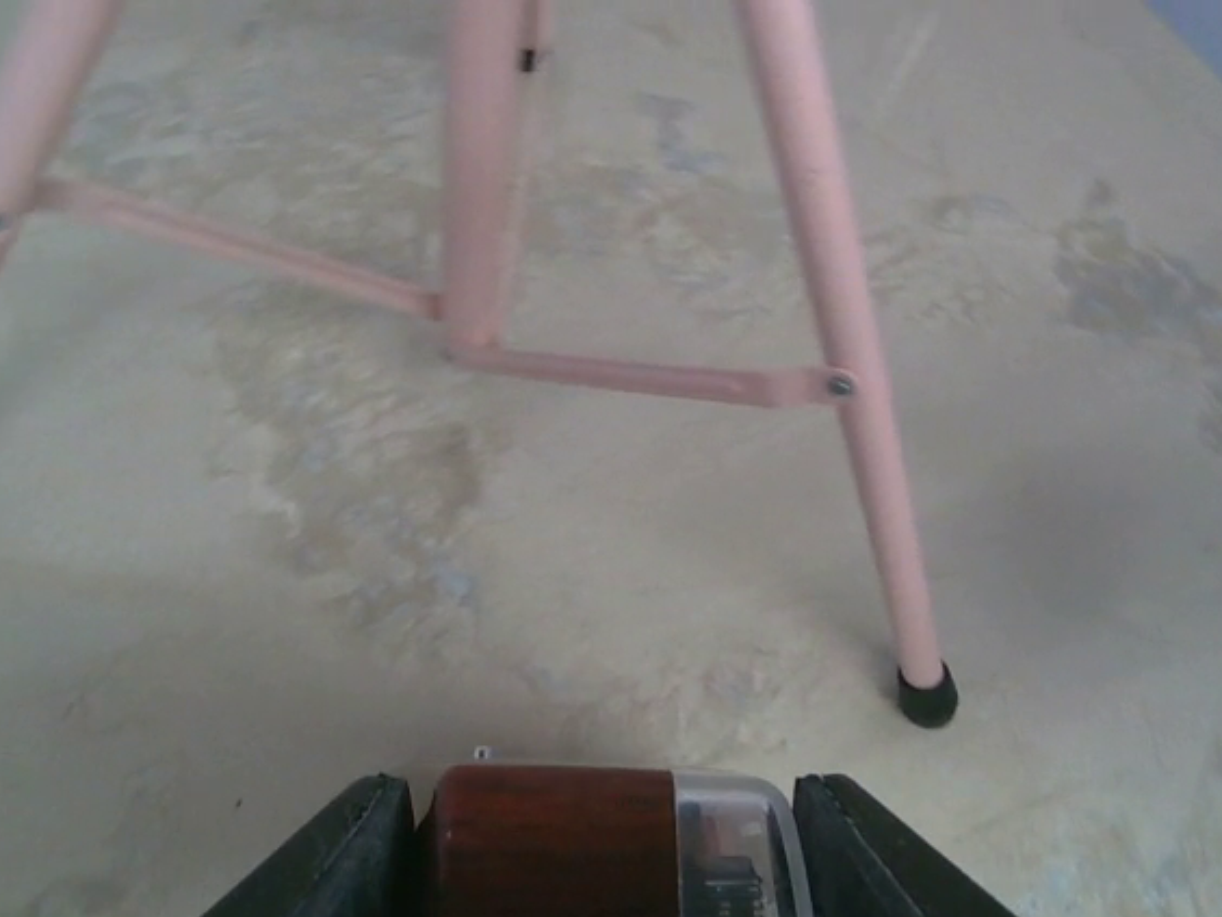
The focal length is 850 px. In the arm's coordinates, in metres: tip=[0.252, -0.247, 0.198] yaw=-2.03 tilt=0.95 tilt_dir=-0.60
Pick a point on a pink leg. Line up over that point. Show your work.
Pink leg: pixel (61, 42)
Spot straight below the gripper: (603, 822)
Gap right in the picture ≈ -0.100 m
Gap up in the picture ≈ 0.142 m
Picture right, in the arm's axes = (cos(yaw), sin(yaw)) = (cos(-2.03), sin(-2.03)) = (-0.443, -0.896)
Picture up, in the arm's axes = (-sin(yaw), cos(yaw)) = (0.896, -0.443)
Move = gap right · picture right + gap up · picture up = -0.100 · (-0.443, -0.896) + 0.142 · (0.896, -0.443) = (0.172, 0.027) m
Goal = tip + move = (0.252, -0.247) + (0.172, 0.027) = (0.424, -0.220) m
Distance to move = √(0.172² + 0.027²) = 0.174 m
Lined up before moving (within 0.02 m)? 0.174 ≥ 0.02, so no
